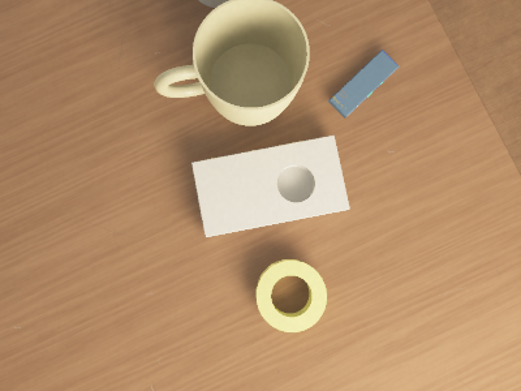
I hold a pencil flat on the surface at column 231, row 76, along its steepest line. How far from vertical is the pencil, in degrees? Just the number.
90
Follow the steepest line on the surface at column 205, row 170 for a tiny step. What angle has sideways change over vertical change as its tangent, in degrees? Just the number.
90
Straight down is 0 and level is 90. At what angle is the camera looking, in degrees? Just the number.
4
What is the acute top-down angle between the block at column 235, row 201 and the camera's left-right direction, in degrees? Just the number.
11
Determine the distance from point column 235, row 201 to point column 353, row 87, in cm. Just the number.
14
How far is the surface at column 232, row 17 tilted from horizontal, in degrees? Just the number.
88
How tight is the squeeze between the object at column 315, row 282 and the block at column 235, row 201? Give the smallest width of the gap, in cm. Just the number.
3
